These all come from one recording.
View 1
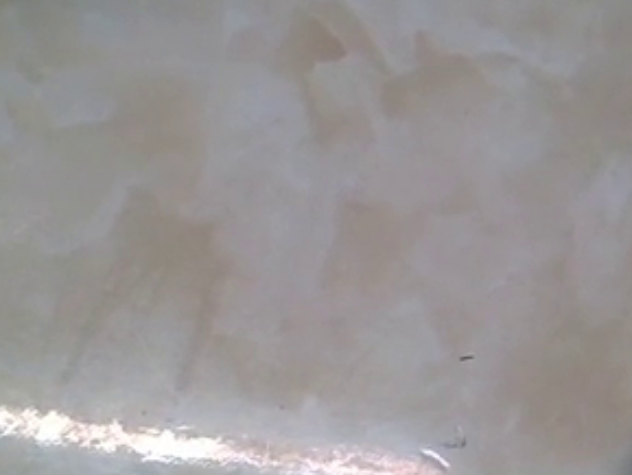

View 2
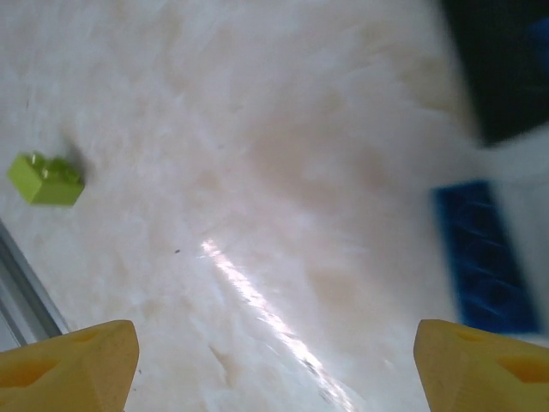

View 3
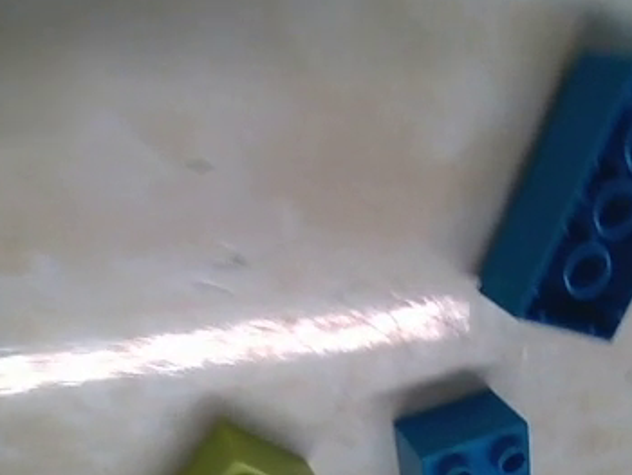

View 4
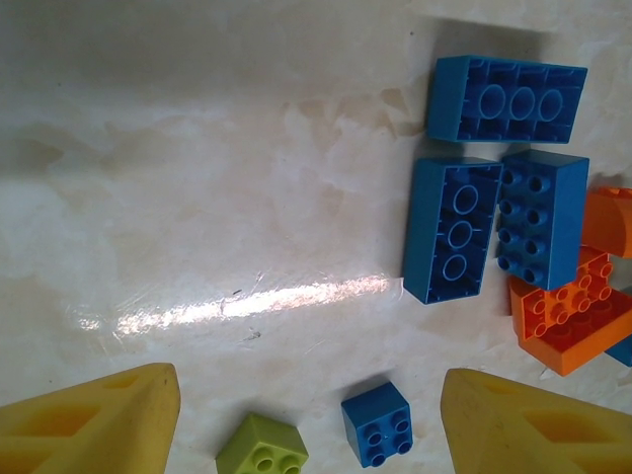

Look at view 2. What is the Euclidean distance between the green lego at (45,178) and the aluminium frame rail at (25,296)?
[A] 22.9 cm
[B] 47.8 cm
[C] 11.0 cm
C
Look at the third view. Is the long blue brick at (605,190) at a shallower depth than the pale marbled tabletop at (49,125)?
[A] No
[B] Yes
A
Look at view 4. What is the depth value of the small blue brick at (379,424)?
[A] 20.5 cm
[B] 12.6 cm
A
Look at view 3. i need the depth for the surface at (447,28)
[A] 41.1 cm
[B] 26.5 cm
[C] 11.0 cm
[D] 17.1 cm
D
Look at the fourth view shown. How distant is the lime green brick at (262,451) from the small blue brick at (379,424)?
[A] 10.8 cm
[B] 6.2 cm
B
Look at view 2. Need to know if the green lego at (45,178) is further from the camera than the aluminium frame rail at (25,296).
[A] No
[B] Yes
A
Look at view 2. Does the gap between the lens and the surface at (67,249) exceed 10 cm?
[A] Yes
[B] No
A
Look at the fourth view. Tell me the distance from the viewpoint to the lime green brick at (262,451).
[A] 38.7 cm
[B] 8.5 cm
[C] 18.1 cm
C
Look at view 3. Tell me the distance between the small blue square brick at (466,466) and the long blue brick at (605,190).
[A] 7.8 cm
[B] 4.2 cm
A
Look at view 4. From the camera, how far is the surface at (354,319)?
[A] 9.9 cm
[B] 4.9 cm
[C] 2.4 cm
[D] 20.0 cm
D
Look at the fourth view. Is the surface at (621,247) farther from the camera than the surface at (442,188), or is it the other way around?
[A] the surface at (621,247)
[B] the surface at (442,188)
A
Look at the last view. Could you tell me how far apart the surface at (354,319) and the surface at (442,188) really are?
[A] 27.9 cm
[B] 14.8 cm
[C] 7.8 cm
C
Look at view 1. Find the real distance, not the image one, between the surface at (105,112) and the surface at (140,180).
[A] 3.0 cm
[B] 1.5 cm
B
